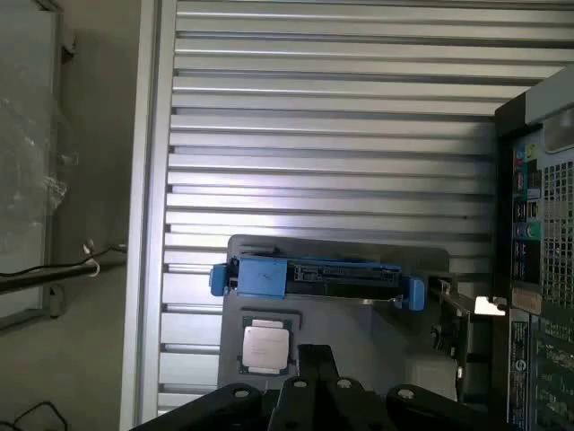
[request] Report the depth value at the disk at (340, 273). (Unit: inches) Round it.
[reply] It's 8 inches away.
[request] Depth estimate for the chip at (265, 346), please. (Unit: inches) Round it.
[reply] About 13 inches from the camera.
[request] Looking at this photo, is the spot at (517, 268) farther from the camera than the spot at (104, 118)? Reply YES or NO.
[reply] NO
